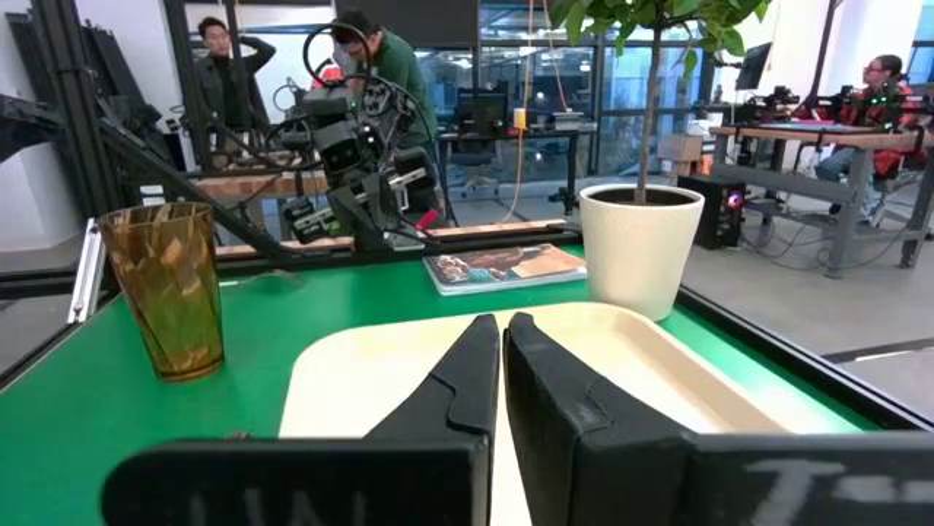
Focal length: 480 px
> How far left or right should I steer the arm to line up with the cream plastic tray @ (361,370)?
Close to 0.107 meters to the left.
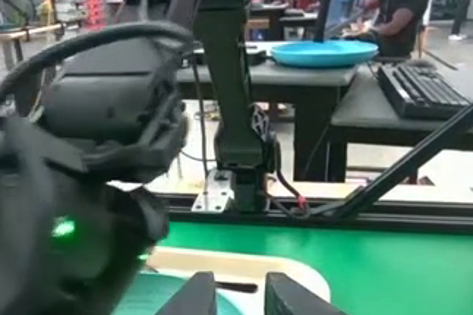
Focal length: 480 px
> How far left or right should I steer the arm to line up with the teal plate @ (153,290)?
Close to 0.062 meters to the left.
